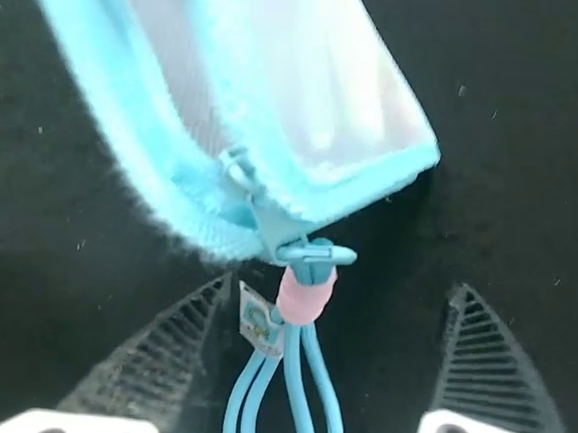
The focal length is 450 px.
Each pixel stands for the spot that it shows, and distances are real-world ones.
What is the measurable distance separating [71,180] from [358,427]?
0.17 meters

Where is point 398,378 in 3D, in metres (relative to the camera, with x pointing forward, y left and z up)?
(0.196, -0.047, -0.070)

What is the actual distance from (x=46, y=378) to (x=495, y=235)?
0.21 meters

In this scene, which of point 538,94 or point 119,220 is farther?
point 538,94

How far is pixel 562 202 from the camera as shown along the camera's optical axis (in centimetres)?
24.6

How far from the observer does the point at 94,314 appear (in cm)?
19.1

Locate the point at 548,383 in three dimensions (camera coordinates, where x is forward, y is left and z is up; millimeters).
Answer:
(204, -114, -74)

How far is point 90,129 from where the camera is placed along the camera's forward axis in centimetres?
22.9

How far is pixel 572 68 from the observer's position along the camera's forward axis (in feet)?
0.94

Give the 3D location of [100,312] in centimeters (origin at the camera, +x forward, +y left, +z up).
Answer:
(19.2, 8.1, -4.1)

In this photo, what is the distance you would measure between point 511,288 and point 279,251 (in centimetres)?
15.5

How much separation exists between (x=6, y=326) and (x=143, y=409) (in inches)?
5.48

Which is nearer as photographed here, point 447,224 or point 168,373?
point 168,373

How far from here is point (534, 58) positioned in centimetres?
28.7

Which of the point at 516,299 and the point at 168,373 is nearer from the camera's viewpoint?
the point at 168,373

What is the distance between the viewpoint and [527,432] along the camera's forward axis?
3.25 inches

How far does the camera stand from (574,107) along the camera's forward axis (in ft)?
0.90

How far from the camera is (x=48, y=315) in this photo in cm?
18.9

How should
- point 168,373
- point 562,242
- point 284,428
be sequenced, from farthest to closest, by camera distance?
point 562,242, point 284,428, point 168,373

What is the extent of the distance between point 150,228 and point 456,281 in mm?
147

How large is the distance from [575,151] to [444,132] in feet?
0.25

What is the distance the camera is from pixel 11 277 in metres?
0.19

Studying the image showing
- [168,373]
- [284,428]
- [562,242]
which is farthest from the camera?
[562,242]
